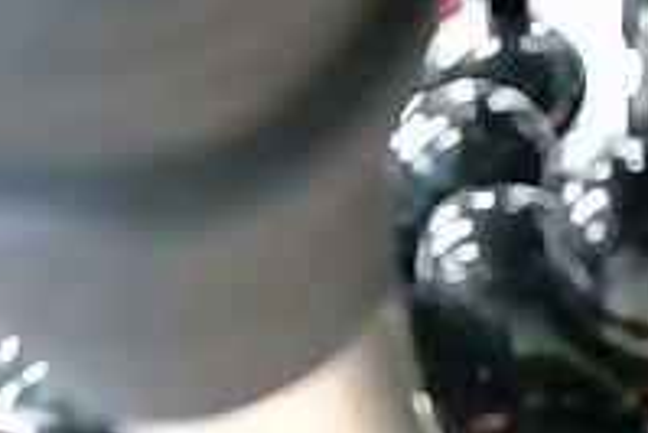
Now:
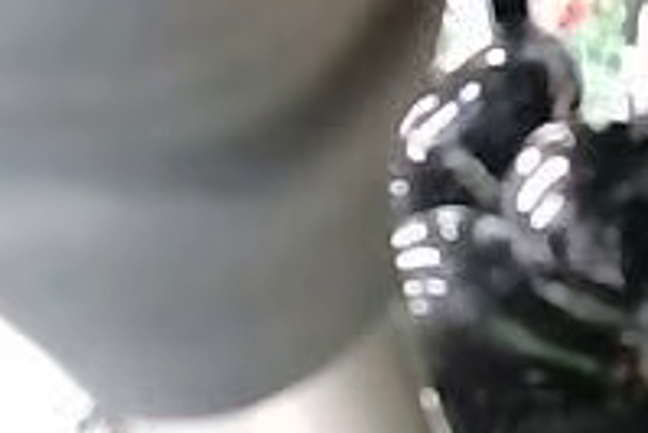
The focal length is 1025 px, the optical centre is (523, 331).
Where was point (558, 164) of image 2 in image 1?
moved
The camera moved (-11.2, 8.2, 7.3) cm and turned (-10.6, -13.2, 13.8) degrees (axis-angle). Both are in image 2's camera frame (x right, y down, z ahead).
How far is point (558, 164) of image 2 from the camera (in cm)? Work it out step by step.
In image 1: it moved, so can't triangulate
Estimated depth ≈ 10.8 cm
